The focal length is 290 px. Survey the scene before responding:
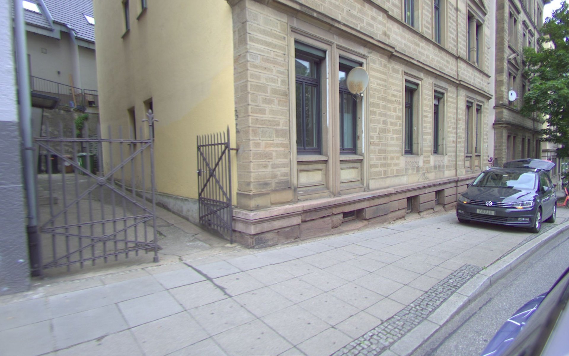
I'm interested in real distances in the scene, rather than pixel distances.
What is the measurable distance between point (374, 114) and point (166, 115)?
5.28 metres

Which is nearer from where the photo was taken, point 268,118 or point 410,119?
point 268,118

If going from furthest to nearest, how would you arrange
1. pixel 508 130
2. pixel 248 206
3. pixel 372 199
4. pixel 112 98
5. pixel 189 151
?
1. pixel 508 130
2. pixel 112 98
3. pixel 372 199
4. pixel 189 151
5. pixel 248 206

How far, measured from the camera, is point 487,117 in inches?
545

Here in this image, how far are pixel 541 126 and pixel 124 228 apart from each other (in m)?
30.2

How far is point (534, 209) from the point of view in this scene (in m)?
7.16

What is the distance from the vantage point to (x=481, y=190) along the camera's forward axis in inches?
318

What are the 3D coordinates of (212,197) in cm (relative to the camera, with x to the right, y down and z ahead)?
(-132, 43, 574)

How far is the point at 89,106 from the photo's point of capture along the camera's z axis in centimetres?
1791

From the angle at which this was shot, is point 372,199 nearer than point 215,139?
No

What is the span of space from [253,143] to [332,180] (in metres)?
2.17

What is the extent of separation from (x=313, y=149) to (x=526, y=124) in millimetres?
21487

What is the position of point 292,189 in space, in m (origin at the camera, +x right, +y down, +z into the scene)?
(0.23, 0.26, 5.46)

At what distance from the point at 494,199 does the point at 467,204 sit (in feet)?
2.13

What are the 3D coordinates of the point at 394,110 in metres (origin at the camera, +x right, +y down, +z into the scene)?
(3.14, -1.70, 8.10)

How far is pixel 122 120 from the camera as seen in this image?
421 inches

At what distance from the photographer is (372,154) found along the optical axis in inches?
288

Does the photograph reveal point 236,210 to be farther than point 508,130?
No

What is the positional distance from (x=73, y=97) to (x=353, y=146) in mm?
18494

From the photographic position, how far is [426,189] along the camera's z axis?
9524mm

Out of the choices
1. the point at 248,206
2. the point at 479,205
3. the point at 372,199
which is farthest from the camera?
the point at 479,205

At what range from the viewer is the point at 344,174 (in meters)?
6.74

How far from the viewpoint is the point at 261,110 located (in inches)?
196
